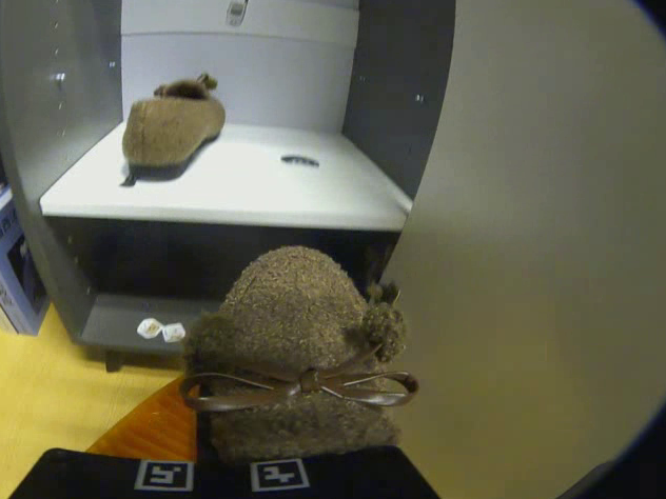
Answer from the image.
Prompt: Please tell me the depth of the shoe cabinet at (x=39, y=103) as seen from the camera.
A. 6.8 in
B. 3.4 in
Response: A. 6.8 in

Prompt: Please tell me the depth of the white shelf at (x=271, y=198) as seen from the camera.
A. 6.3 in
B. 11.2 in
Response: B. 11.2 in

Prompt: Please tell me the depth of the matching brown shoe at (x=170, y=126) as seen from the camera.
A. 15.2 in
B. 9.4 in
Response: B. 9.4 in

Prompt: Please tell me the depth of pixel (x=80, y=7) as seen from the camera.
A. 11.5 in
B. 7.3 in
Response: B. 7.3 in

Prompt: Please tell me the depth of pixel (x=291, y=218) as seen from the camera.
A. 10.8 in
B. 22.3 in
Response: A. 10.8 in

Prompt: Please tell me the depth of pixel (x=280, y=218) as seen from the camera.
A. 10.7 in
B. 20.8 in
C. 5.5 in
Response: A. 10.7 in

